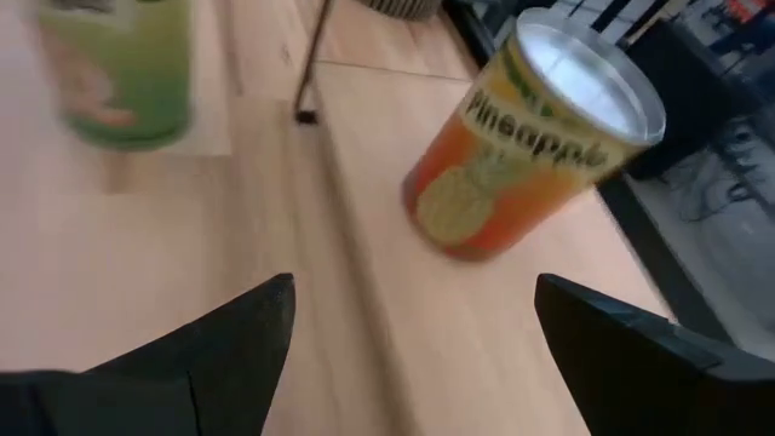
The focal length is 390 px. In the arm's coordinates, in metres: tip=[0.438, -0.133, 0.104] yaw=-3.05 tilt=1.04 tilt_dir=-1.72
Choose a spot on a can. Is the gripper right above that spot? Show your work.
Can: pixel (558, 114)
Where the gripper would land: (321, 382)
Error right in the picture: about 0.039 m
Error up in the picture: about 0.058 m
Picture right, in the arm's axes = (cos(yaw), sin(yaw)) = (cos(-3.05), sin(-3.05)) = (-0.996, -0.091)
Picture up, in the arm's axes = (-sin(yaw), cos(yaw)) = (0.091, -0.996)
Move = error right * picture right + error up * picture up = 0.039 * (-0.996, -0.091) + 0.058 * (0.091, -0.996) = (-0.034, -0.061) m
Target = tip + move = (0.438, -0.133) + (-0.034, -0.061) = (0.404, -0.194) m
Distance to move = sqrt((-0.034)^2 + (-0.061)^2) = 0.070 m
Lined up (within 0.02 m)? 0.070 >= 0.02, so no
